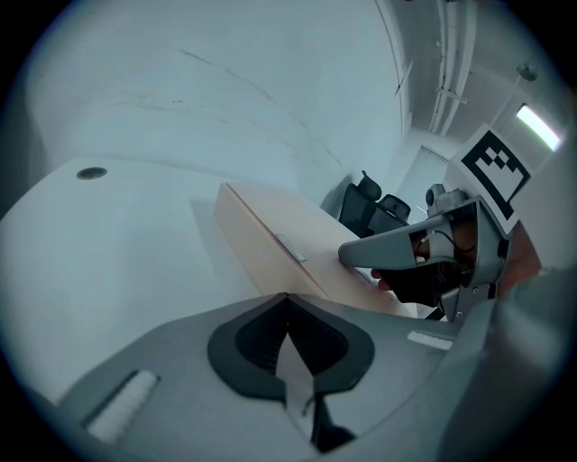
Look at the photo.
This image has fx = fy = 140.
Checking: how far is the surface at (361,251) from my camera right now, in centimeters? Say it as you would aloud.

twelve centimetres

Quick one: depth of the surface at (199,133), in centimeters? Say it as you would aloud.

thirty centimetres

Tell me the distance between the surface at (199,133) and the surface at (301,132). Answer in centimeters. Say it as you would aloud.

forty-one centimetres

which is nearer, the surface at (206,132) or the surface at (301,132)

the surface at (206,132)

